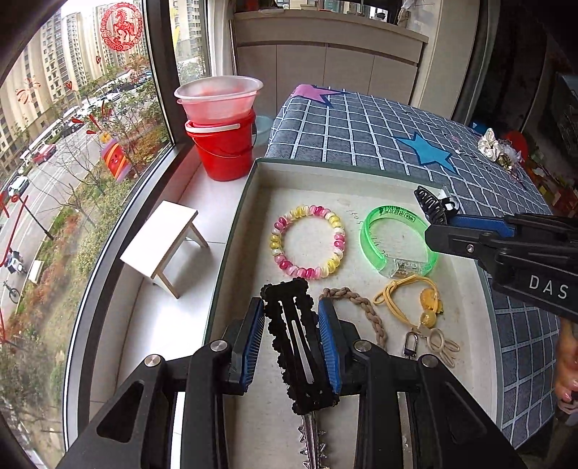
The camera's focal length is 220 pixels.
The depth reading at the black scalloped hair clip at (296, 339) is 124 mm.
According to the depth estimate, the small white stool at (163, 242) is 627 mm from the camera.
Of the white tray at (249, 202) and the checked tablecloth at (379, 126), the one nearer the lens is the white tray.
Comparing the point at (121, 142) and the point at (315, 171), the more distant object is the point at (121, 142).
